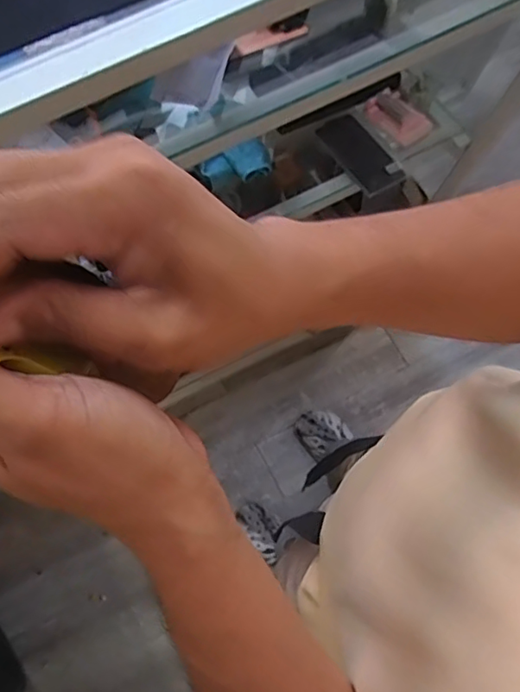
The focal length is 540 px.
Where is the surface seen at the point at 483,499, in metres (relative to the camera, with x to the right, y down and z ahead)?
(0.098, 0.071, 0.255)

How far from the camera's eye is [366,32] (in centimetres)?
97.4

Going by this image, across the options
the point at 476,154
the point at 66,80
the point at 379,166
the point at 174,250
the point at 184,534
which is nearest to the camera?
the point at 174,250

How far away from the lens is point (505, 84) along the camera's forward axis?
1.65 meters

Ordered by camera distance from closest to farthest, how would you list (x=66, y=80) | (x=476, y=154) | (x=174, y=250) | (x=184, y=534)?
1. (x=174, y=250)
2. (x=184, y=534)
3. (x=66, y=80)
4. (x=476, y=154)

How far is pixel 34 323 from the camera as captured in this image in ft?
0.57

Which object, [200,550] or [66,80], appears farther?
[66,80]

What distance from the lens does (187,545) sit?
0.657 feet

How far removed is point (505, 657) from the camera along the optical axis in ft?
0.60

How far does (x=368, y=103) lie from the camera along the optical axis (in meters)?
0.97

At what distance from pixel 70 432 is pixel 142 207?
3.01 inches

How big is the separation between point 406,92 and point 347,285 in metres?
0.86

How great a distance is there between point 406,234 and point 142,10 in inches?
11.72

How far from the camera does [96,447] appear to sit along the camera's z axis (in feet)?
0.57

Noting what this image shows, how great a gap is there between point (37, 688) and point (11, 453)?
1.32 metres

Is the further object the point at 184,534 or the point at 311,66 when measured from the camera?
the point at 311,66

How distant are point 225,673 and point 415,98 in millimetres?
963

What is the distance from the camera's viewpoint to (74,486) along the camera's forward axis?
0.18m

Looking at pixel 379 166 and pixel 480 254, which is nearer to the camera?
pixel 480 254

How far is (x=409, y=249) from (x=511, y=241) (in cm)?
5.0

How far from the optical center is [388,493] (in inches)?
13.48

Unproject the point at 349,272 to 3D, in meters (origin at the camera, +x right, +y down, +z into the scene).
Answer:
(0.036, -0.029, 0.242)

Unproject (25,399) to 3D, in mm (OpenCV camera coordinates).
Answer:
(-78, 18, 169)
